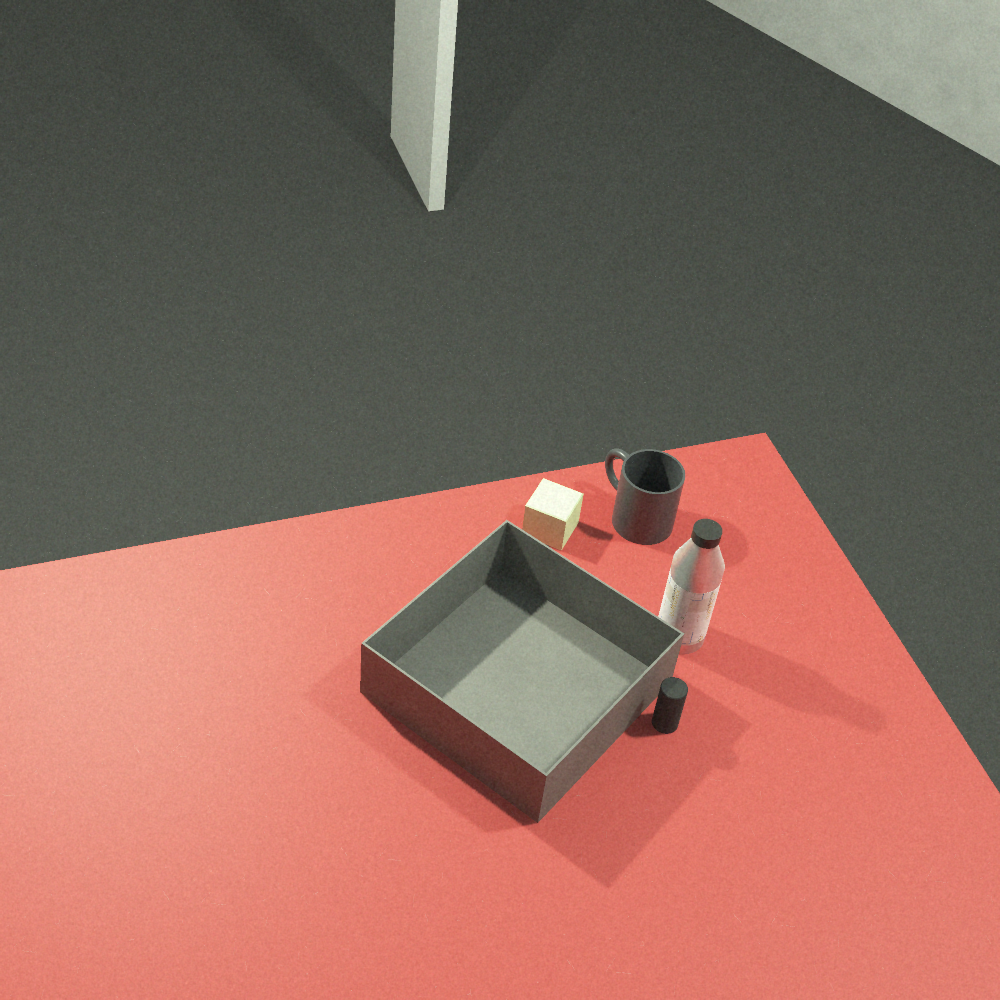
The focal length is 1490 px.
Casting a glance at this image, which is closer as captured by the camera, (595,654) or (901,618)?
(595,654)

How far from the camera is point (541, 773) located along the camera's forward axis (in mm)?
1396

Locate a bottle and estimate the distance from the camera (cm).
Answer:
[694,584], 153.2 cm

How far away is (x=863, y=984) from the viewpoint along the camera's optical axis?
1.360 metres

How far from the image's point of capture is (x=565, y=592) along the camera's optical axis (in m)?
1.617

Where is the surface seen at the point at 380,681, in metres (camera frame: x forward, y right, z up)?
(1.501, -0.120, -0.182)

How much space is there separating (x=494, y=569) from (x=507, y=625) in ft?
0.238

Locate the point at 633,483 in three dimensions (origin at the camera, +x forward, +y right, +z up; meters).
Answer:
(1.743, 0.156, 0.019)

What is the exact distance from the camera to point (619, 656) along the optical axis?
1.599 m

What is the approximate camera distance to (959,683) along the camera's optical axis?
2.575 meters

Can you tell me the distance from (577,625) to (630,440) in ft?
4.418

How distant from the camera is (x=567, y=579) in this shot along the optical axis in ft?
5.256

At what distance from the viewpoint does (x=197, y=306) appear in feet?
10.210

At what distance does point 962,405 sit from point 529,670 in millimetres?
1819

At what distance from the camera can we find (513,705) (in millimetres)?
1543

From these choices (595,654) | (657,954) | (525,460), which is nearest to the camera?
(657,954)

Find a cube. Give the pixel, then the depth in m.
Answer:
(552, 513), 1.674 m

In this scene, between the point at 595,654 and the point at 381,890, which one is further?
the point at 595,654

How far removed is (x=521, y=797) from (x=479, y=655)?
0.191 meters
